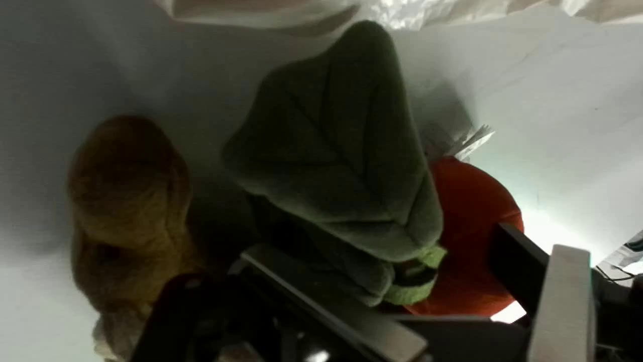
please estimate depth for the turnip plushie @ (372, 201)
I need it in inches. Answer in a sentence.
The z-distance from the camera to the turnip plushie @ (372, 201) is 4.4 inches.
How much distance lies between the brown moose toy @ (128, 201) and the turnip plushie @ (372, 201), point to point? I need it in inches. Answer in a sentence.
The Euclidean distance from the brown moose toy @ (128, 201) to the turnip plushie @ (372, 201) measures 3.2 inches.
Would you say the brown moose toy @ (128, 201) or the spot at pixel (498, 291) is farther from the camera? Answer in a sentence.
Comparing how far the brown moose toy @ (128, 201) and the spot at pixel (498, 291) are from the camera, the farther is the spot at pixel (498, 291).
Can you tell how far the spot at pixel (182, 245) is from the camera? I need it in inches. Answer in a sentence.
The depth of the spot at pixel (182, 245) is 5.9 inches.
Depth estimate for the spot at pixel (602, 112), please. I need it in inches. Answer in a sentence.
The spot at pixel (602, 112) has a depth from the camera of 8.9 inches.
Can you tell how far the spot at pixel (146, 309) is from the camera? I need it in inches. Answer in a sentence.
From where the picture was taken, the spot at pixel (146, 309) is about 5.6 inches away.
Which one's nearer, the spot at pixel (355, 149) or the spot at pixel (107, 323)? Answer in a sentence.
When the spot at pixel (355, 149) and the spot at pixel (107, 323) are compared by distance to the camera, the closer is the spot at pixel (355, 149).
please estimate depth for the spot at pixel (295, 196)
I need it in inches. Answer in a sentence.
From where the picture was taken, the spot at pixel (295, 196) is about 4.6 inches away.
